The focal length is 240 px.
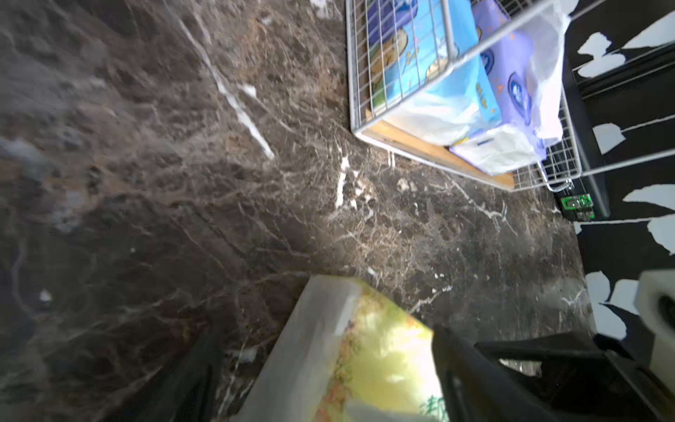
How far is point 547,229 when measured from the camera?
0.437 meters

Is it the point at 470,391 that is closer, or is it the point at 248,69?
the point at 470,391

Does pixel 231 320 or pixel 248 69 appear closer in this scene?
pixel 231 320

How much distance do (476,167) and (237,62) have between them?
25.9 centimetres

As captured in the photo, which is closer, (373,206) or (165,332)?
(165,332)

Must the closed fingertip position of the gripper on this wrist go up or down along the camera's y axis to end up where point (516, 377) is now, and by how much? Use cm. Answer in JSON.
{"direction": "down", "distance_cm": 7.5}

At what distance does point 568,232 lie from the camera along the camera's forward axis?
20.19 inches

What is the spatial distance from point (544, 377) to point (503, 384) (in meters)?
0.182

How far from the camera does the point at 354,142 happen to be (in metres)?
0.191

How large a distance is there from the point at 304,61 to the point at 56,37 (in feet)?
0.418

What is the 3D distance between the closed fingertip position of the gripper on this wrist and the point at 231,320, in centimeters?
5.5

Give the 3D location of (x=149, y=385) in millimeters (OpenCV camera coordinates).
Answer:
(-50, 47, 65)

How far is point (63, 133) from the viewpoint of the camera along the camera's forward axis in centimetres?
9.6

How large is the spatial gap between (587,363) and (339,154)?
0.719ft

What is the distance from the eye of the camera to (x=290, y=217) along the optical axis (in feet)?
0.480

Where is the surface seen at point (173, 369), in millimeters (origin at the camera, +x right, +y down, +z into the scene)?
(-47, 46, 70)

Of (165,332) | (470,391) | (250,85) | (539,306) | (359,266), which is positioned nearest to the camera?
(470,391)

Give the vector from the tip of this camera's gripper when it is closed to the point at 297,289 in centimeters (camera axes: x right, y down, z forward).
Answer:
(-2.0, -0.3, 4.5)

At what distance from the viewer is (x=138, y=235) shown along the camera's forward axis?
0.340 feet

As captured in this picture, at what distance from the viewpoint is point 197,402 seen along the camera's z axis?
0.263 ft

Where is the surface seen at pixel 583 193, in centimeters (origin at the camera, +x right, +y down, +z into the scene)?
(49.5, -2.0, 46.4)

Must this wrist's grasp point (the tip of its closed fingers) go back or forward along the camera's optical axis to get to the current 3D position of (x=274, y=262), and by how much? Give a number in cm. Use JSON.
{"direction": "forward", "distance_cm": 4.0}

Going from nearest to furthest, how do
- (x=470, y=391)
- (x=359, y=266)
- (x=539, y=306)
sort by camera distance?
(x=470, y=391), (x=359, y=266), (x=539, y=306)

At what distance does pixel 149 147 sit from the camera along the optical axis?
0.366ft

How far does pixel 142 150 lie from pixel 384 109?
0.141m

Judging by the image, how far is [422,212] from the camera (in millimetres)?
225

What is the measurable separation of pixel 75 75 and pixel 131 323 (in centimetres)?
10.1
